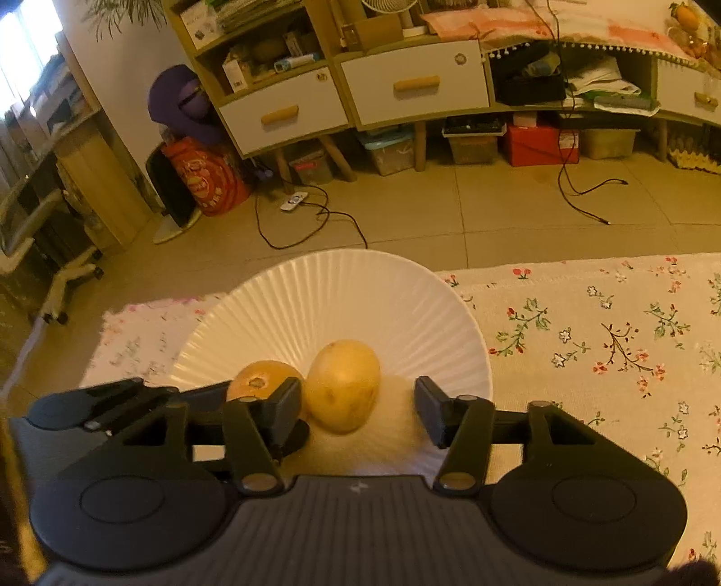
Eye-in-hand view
the yellow fruit at pixel [344, 385] distance from lens: 169 millimeters
pixel [551, 279] distance from lens: 219 millimeters
the orange fruit at pixel [259, 381] distance from lens: 184 millimeters
the plate at pixel [342, 289] distance from lens: 236 millimeters
the floral cloth-covered table at pixel [586, 342] distance from lens: 180 millimeters
pixel [566, 224] distance from lens: 670 millimeters
pixel [587, 106] depth: 613 millimeters
the orange fruit at pixel [259, 381] → the floral cloth-covered table at pixel [586, 342] length: 205 millimeters
